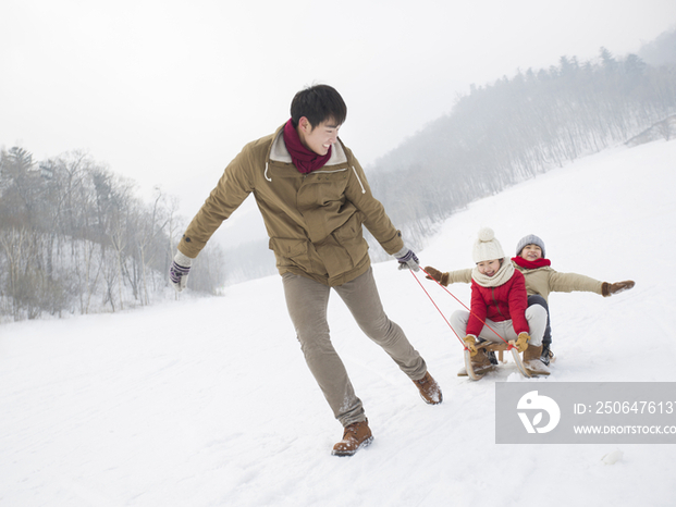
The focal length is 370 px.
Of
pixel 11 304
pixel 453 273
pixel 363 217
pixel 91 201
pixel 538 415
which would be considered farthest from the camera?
pixel 91 201

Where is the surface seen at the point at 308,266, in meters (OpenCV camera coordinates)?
(-0.19, 0.08, 2.39)

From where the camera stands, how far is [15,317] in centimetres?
1772

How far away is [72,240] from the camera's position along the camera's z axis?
28262 millimetres

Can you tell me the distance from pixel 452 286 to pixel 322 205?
9.02 meters

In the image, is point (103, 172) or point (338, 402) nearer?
point (338, 402)

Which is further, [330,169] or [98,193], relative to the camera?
[98,193]

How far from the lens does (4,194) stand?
83.4 feet

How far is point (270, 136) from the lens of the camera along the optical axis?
2346mm

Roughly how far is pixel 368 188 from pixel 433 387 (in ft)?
4.97

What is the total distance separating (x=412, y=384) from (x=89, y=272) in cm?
3103

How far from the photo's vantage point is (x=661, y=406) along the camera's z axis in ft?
6.98

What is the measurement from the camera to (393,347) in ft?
8.65

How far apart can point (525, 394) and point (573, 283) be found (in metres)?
1.33

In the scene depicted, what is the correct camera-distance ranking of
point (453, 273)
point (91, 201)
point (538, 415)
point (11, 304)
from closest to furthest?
point (538, 415), point (453, 273), point (11, 304), point (91, 201)

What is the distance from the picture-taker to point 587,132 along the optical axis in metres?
61.5

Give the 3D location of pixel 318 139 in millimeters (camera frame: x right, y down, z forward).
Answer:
(-119, -677, 2214)

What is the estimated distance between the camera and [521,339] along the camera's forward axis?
289 centimetres

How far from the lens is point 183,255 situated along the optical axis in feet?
7.81

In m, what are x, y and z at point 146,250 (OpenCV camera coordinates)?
(-17.73, -0.26, 33.78)

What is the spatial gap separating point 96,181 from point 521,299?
37.9m

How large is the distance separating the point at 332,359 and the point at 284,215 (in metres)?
0.96

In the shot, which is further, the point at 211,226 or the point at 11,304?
the point at 11,304
